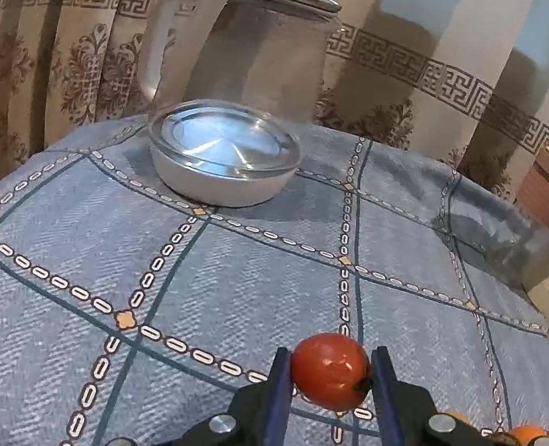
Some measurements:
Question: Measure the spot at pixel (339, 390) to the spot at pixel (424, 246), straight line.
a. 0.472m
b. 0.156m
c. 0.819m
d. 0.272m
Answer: d

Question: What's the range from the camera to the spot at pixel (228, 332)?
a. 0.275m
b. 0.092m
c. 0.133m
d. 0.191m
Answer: d

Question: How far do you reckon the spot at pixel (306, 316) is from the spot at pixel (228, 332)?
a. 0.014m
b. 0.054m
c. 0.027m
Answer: b

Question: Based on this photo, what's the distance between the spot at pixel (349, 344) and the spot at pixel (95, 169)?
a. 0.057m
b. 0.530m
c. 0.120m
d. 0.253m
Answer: d

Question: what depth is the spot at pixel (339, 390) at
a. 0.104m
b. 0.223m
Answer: a

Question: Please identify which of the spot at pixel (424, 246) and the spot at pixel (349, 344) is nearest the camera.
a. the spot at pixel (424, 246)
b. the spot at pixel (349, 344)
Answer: b

